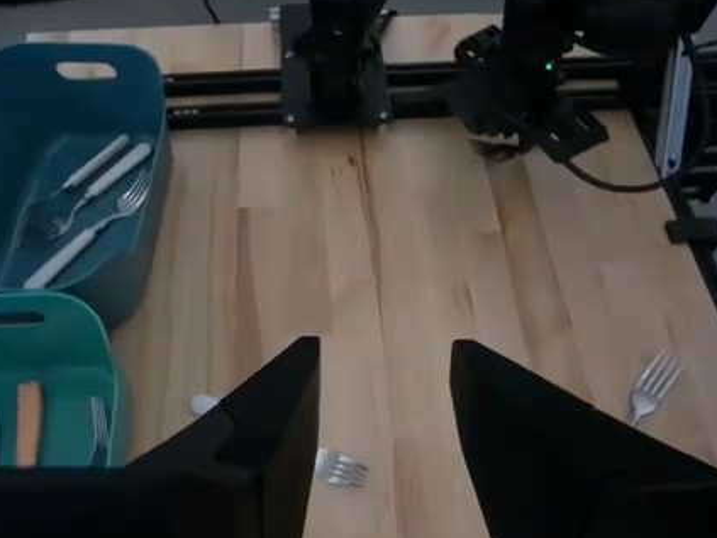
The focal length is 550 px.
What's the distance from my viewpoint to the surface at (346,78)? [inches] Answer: 23.6 inches
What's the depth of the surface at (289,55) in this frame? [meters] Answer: 0.672 meters
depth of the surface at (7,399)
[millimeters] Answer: 473 millimeters
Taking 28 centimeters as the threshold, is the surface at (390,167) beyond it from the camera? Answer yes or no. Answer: yes
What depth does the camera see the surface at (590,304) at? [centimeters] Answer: 54.9 centimeters
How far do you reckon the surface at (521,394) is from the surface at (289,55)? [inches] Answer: 26.2 inches
